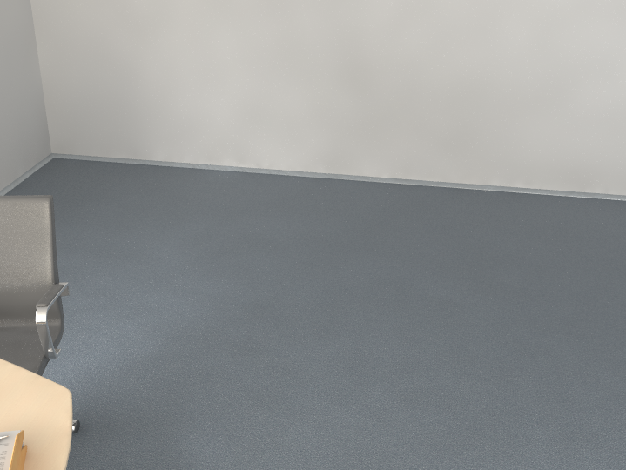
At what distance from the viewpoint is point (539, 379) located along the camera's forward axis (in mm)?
3833

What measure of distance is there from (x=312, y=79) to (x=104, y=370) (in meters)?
2.97

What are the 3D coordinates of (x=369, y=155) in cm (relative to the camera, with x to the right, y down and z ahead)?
(44, -62, 607)

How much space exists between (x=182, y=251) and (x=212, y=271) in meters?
0.35

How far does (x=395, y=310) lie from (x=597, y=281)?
1.30m

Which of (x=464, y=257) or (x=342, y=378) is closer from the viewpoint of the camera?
(x=342, y=378)

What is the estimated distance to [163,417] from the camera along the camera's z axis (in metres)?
3.49

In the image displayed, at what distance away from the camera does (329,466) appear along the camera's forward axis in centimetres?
324

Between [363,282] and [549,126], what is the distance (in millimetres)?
2087

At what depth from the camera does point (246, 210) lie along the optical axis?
5585 mm

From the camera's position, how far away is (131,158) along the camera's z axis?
6413 mm

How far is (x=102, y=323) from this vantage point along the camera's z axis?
4182 millimetres

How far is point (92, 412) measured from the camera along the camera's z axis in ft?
11.5

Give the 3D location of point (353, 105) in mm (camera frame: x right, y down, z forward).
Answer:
(308, -981, 5915)

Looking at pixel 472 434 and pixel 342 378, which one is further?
pixel 342 378

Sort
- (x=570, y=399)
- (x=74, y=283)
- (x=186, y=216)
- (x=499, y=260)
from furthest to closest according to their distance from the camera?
(x=186, y=216), (x=499, y=260), (x=74, y=283), (x=570, y=399)

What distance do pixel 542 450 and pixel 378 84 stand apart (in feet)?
10.6

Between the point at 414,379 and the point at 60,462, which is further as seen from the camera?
the point at 414,379

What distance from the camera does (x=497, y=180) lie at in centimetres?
599

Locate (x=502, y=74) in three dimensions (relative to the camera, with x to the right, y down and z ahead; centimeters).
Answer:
(135, -115, 565)

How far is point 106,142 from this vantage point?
638 centimetres

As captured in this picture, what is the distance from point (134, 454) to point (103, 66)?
376 centimetres

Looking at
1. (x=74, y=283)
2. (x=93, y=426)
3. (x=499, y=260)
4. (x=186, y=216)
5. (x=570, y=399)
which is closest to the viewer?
(x=93, y=426)
